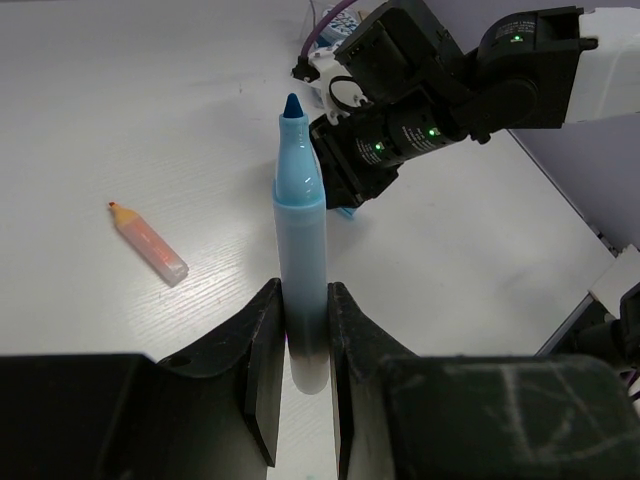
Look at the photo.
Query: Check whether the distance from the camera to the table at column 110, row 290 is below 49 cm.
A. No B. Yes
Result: B.
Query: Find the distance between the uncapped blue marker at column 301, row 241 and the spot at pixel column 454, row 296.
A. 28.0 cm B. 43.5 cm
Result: B.
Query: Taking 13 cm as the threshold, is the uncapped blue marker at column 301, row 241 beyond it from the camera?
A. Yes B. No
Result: B.
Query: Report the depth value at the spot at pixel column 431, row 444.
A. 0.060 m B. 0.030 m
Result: B.
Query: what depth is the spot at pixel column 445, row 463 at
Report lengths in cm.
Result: 2.9 cm
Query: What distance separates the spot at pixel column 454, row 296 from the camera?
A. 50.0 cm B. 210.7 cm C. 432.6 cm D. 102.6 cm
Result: A.
